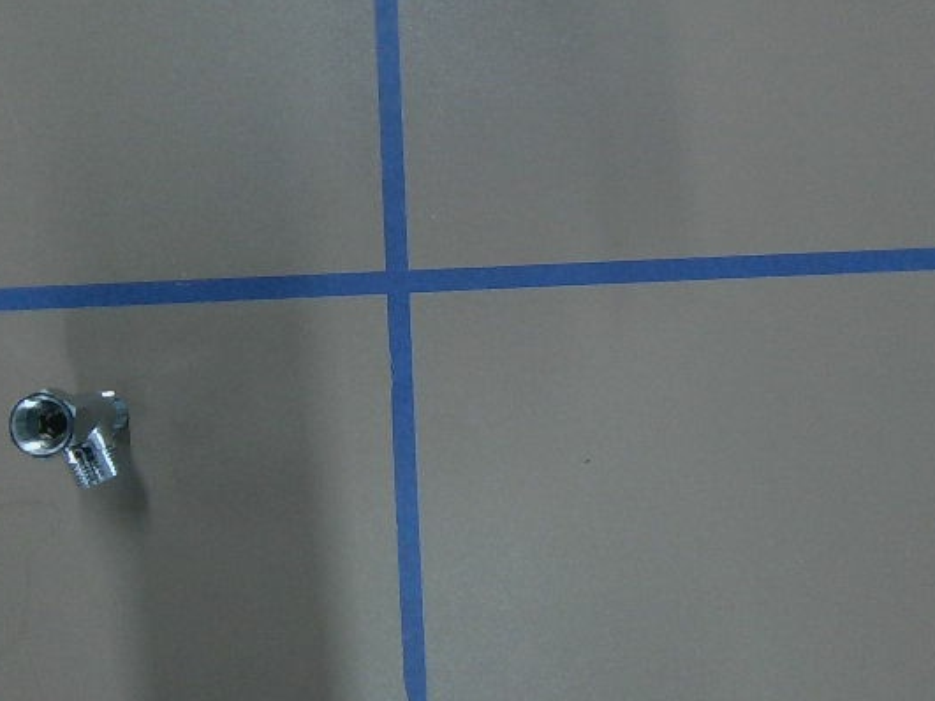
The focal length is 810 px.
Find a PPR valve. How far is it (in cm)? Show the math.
Pixel: (53, 421)
Edge pixels: (10, 437), (114, 440)
Size in the image = sqrt((114 - 10)^2 + (440 - 437)^2) = 104 px
Actual size ≈ 3.9 cm
Distance from the camera = focal length * actual size / size in the image = 810 * 3.9 / 104 = 30.4 cm
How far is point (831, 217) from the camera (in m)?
0.368
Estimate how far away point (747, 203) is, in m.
0.366
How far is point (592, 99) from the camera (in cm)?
36.2
